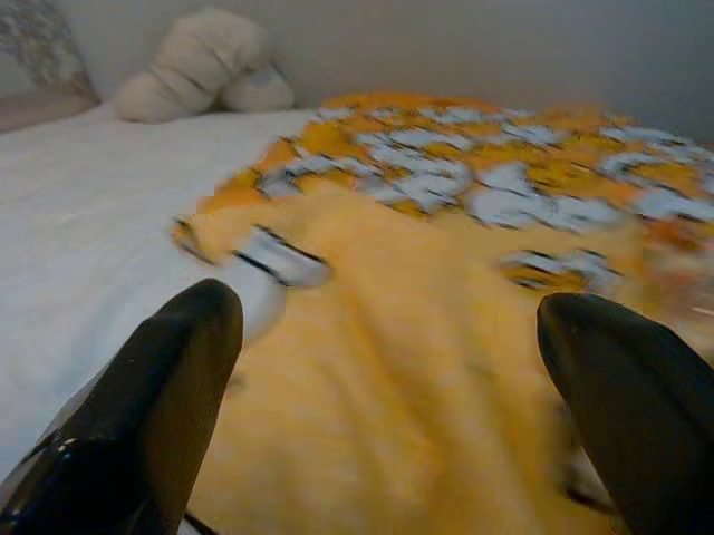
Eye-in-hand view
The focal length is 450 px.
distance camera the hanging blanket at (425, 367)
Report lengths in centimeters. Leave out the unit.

25.9

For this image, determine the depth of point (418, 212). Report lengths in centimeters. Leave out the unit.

52.7

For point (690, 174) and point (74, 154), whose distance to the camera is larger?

point (74, 154)

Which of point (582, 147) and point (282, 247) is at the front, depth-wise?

point (282, 247)

